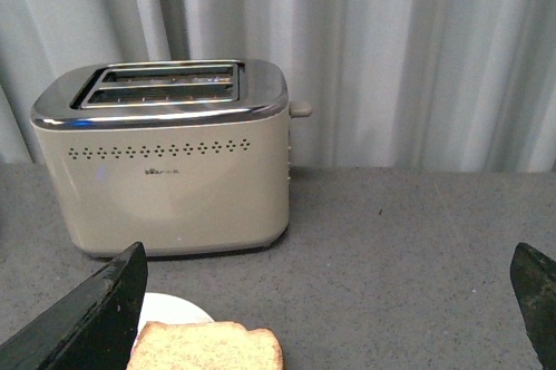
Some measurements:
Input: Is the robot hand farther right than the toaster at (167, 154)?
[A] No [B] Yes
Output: B
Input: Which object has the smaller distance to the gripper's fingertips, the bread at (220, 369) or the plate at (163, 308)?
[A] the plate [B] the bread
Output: B
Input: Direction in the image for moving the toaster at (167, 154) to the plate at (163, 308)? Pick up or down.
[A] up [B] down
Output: B
